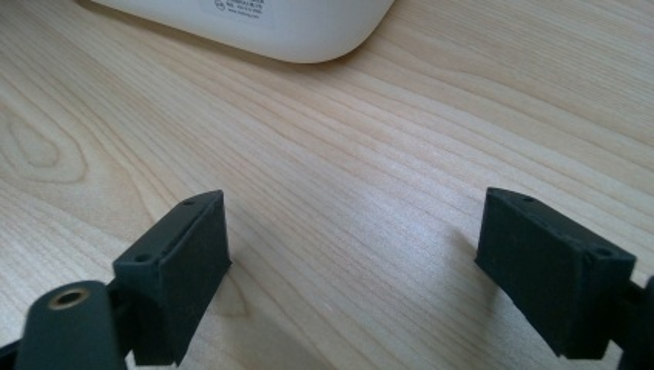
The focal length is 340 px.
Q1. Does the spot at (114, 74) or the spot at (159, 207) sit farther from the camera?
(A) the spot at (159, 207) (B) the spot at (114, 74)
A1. (B)

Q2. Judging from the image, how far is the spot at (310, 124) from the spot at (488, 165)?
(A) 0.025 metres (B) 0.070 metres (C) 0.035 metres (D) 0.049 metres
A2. (B)

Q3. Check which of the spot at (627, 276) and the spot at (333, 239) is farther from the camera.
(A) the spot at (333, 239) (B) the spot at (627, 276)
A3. (A)

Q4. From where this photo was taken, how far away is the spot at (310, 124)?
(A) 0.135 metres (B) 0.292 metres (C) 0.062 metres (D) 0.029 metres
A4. (A)

